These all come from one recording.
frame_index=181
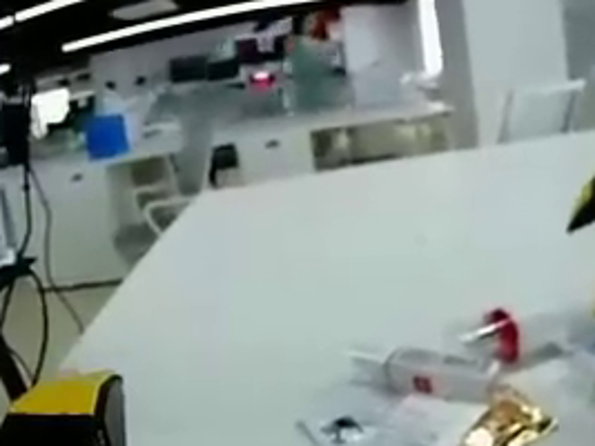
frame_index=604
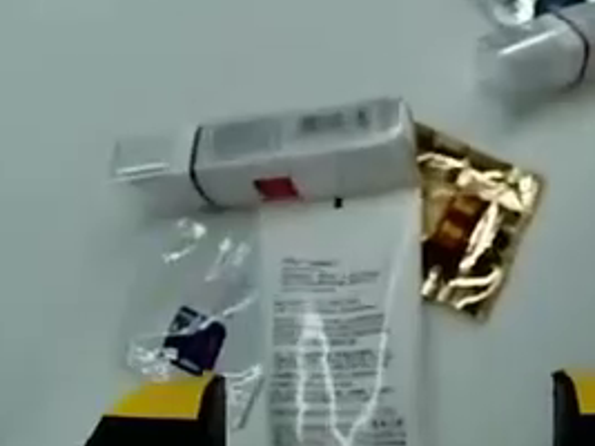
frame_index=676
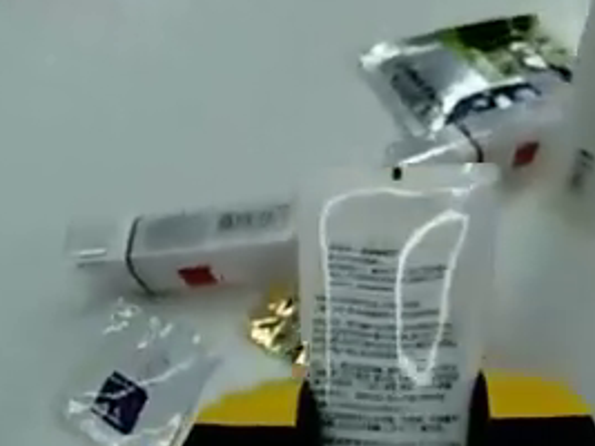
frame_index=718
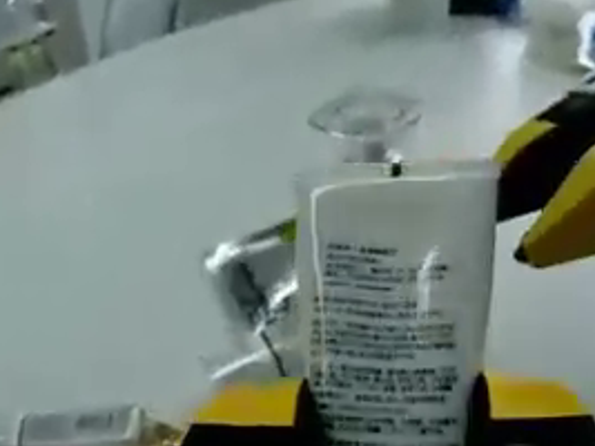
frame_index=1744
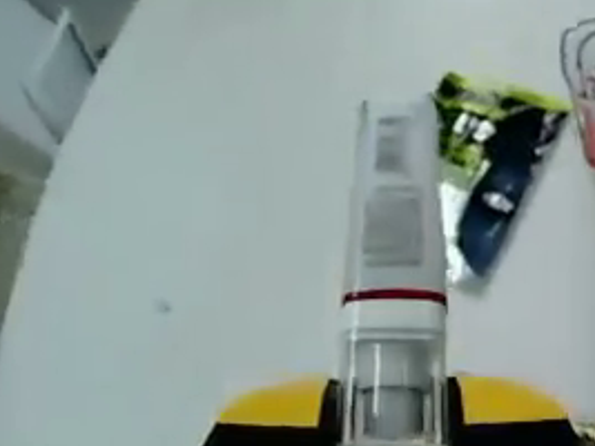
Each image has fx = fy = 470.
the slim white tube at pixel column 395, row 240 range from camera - 0.134 m.
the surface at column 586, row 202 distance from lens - 0.266 m.
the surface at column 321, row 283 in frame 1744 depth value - 0.377 m.
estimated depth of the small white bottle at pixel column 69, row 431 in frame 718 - 0.223 m.
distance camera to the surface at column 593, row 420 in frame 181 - 0.249 m.
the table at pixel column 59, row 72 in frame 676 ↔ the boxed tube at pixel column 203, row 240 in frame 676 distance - 0.288 m.
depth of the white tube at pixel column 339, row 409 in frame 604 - 0.128 m.
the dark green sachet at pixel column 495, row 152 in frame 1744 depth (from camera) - 0.320 m.
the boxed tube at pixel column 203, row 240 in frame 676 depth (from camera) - 0.197 m.
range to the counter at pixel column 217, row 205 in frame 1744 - 0.505 m.
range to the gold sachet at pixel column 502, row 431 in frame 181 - 0.268 m.
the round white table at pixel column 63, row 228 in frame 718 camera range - 0.442 m.
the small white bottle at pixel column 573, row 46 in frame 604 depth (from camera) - 0.162 m.
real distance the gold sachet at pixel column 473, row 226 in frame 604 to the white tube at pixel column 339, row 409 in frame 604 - 0.083 m.
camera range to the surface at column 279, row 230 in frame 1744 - 0.431 m.
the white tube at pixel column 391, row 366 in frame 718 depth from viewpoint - 0.101 m.
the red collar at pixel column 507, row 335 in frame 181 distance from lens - 0.331 m.
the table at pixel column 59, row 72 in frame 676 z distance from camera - 0.375 m.
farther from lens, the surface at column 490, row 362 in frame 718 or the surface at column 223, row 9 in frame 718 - The surface at column 223, row 9 in frame 718.
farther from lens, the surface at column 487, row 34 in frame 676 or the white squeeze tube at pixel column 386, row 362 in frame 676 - The surface at column 487, row 34 in frame 676.
